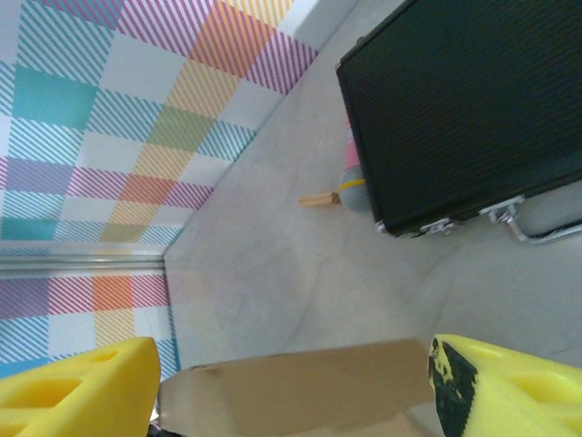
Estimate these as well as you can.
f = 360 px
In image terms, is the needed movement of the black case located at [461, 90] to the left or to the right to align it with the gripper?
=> Left.
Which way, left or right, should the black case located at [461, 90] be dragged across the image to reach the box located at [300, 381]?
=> Left.
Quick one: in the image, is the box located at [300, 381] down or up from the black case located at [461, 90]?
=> Down.
